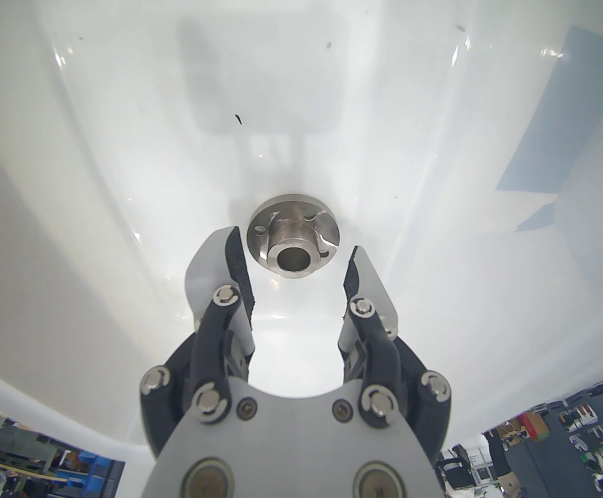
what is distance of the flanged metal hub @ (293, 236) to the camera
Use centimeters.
12.3 cm
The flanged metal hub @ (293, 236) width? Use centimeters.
5.4 cm
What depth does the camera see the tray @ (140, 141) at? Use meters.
0.106 m
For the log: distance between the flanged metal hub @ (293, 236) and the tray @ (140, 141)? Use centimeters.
8.9 cm
